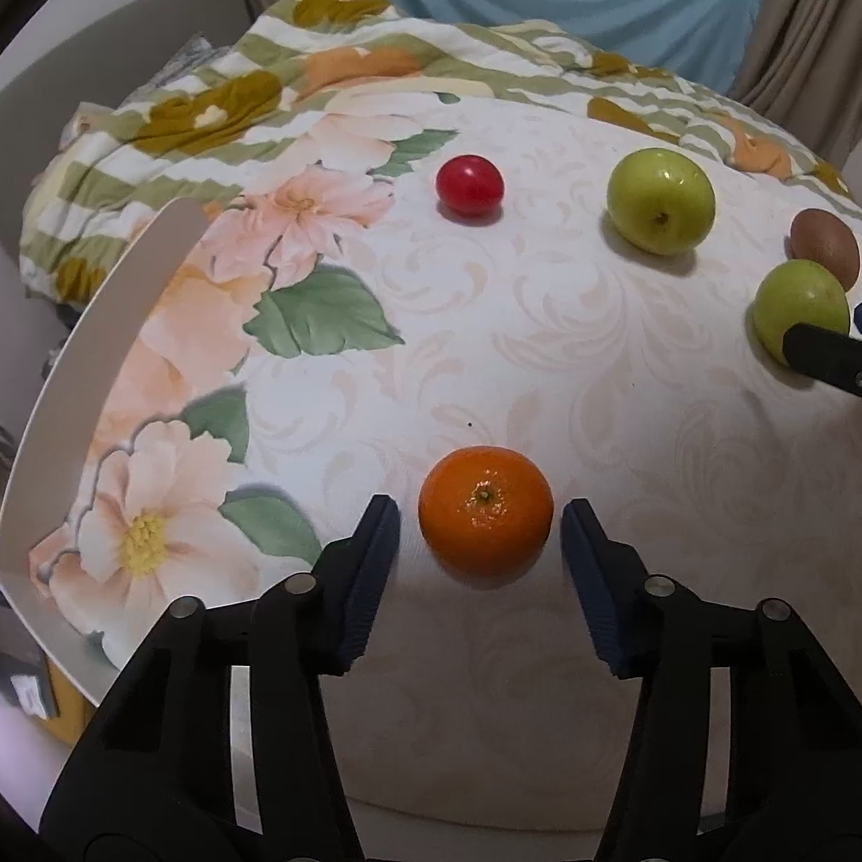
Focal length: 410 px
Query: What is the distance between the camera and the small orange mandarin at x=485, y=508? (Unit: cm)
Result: Its depth is about 9.8 cm.
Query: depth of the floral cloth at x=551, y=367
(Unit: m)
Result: I'd say 0.151 m.
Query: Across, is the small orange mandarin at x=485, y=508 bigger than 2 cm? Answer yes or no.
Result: yes
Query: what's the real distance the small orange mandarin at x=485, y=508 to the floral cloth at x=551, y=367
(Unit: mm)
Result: Just about 70 mm.
